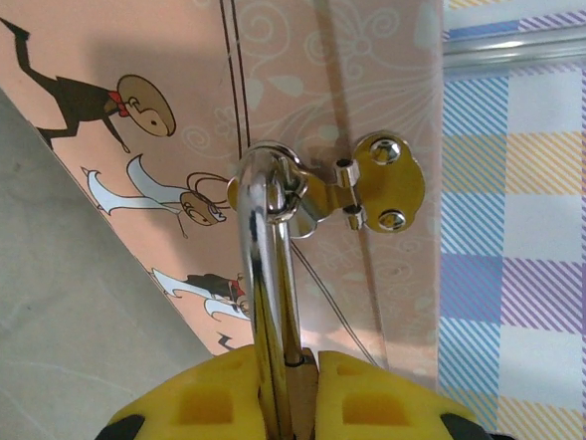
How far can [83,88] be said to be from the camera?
0.076m

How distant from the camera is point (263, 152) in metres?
0.072

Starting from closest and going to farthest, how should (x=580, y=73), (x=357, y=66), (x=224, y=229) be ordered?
(x=357, y=66) < (x=224, y=229) < (x=580, y=73)

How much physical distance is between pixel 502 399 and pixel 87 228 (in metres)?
0.539

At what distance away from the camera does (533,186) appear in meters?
0.527

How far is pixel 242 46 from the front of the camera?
0.206 feet

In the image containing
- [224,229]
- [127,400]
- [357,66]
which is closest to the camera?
[357,66]

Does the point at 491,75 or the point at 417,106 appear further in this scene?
the point at 491,75

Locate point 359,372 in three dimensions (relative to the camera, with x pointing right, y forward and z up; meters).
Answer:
(0.013, 0.077, -0.030)

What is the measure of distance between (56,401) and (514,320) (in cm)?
53.2

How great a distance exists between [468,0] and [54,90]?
1.861 feet

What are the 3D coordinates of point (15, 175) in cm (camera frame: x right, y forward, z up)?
(-7.0, 9.7, 1.1)

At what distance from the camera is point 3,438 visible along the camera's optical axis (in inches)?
3.83

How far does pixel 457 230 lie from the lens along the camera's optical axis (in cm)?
55.1

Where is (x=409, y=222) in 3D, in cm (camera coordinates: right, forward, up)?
(2.4, 8.2, -0.1)

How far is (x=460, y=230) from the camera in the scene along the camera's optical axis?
550mm

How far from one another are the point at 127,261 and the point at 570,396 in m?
0.544

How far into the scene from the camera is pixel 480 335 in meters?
0.511

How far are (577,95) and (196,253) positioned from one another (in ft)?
2.031

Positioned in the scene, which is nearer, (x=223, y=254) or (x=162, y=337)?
(x=223, y=254)

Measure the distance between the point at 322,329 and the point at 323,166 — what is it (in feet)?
0.195

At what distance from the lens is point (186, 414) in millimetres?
69

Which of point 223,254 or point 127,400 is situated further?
point 127,400
